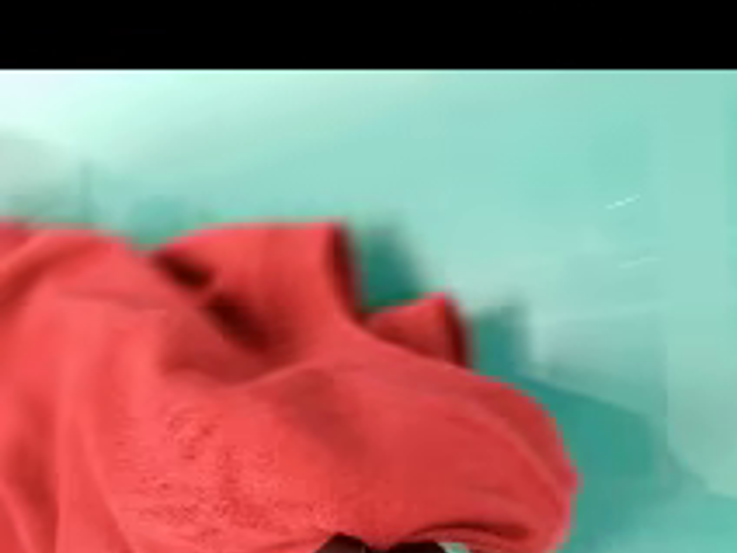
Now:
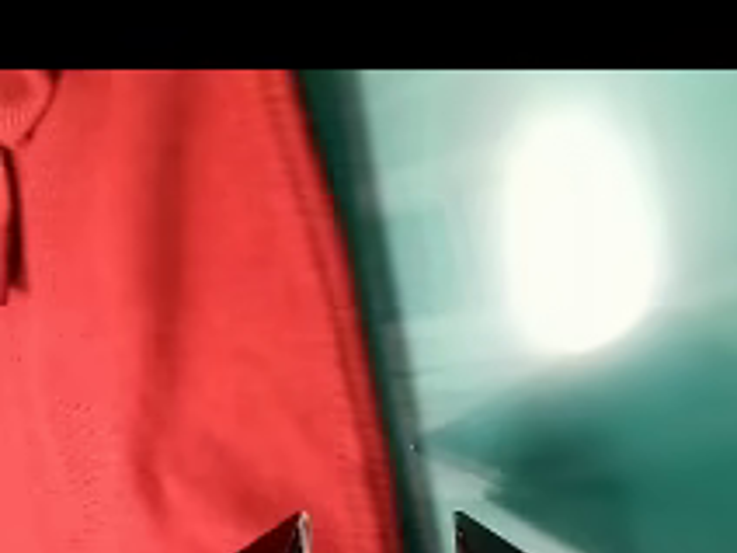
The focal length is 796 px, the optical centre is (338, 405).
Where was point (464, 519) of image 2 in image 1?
on the gripper
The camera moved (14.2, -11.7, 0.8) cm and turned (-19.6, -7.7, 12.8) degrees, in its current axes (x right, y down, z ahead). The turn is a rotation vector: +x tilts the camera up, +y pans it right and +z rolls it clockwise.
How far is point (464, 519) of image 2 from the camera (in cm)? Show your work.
Match in image 1: it moves with the camera, so can't triangulate
Depth ≈ 18.8 cm
